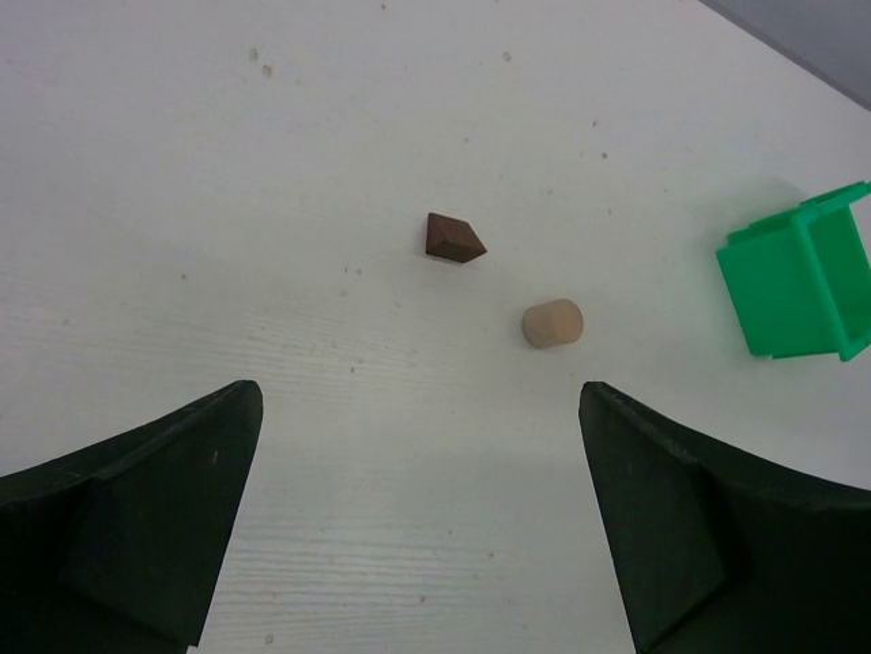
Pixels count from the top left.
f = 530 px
1. Is the Euclidean distance from the gripper fingertips to the green bin at 796,271 greater than 20cm? Answer yes or no.
Yes.
2. To get to the short tan cylinder at 551,323, must the green bin at 796,271 move right or left in the picture?
Left.
3. Which horizontal direction does the green bin at 796,271 take toward the small dark brown block at 452,239 in this image, right or left?
Left.
